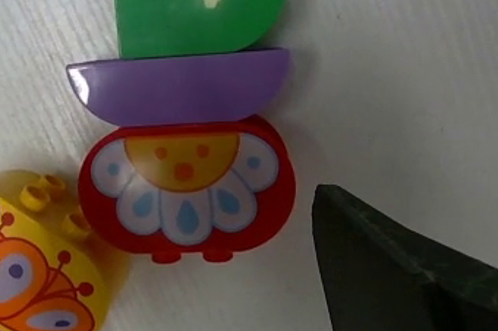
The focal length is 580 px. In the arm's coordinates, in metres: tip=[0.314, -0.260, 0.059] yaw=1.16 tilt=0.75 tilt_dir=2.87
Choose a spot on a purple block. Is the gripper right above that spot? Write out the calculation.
Purple block: pixel (210, 87)
Where the gripper would land: (162, 181)
Offset right in the image ~ 0.013 m
Offset up in the image ~ 0.028 m
Image right, in the arm's axes = (cos(yaw), sin(yaw)) = (cos(1.16), sin(1.16)) = (0.399, 0.917)
Image up, in the arm's axes = (-sin(yaw), cos(yaw)) = (-0.917, 0.399)
Move = offset right * image right + offset up * image up = 0.013 * (0.399, 0.917) + 0.028 * (-0.917, 0.399) = (-0.020, 0.023) m
New position = tip + move = (0.314, -0.260) + (-0.020, 0.023) = (0.294, -0.237) m
Distance to move = sqrt((-0.020)**2 + 0.023**2) = 0.030 m
Lined up (within 0.02 m)? 0.030 >= 0.02, so no
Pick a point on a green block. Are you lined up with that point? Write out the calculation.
Green block: pixel (201, 18)
Where the gripper would land: (162, 181)
Offset right in the image ~ 0.010 m
Offset up in the image ~ 0.047 m
Image right, in the arm's axes = (cos(yaw), sin(yaw)) = (cos(1.16), sin(1.16)) = (0.399, 0.917)
Image up, in the arm's axes = (-sin(yaw), cos(yaw)) = (-0.917, 0.399)
Move = offset right * image right + offset up * image up = 0.010 * (0.399, 0.917) + 0.047 * (-0.917, 0.399) = (-0.039, 0.028) m
New position = tip + move = (0.314, -0.260) + (-0.039, 0.028) = (0.275, -0.232) m
Distance to move = sqrt((-0.039)**2 + 0.028**2) = 0.048 m
Lined up (within 0.02 m)? 0.048 >= 0.02, so no
